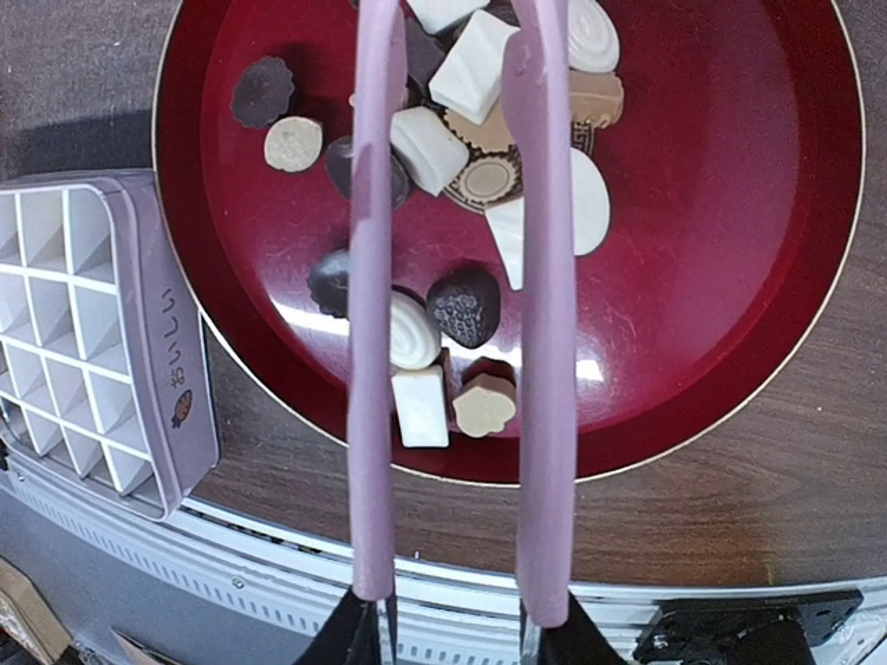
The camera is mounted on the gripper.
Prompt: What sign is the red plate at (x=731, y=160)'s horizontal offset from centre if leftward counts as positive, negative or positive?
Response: negative

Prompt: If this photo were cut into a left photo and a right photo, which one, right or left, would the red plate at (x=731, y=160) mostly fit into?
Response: right

